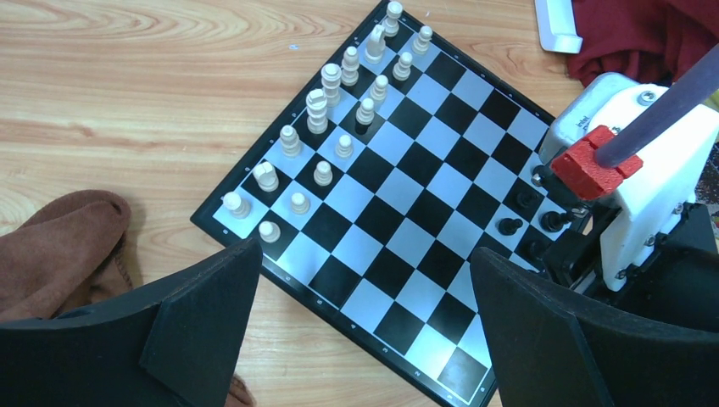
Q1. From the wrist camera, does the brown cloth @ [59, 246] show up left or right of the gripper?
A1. left

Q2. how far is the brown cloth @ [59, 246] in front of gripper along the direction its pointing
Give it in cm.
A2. 6.0

